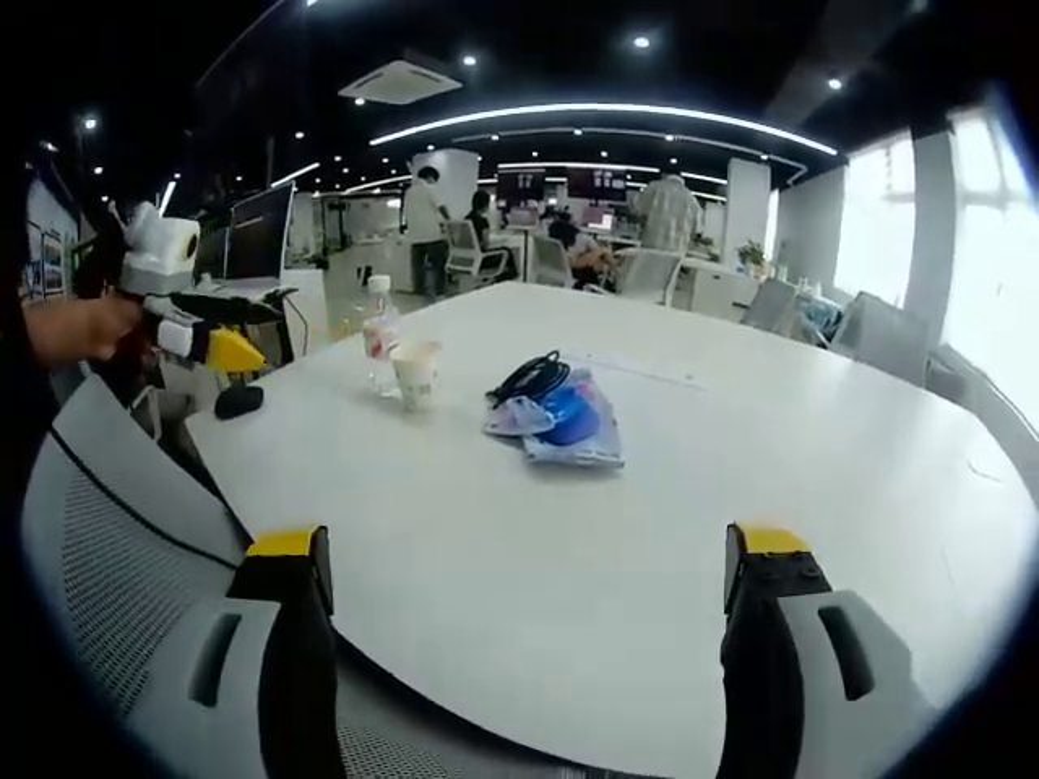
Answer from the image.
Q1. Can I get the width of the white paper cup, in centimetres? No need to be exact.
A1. 5

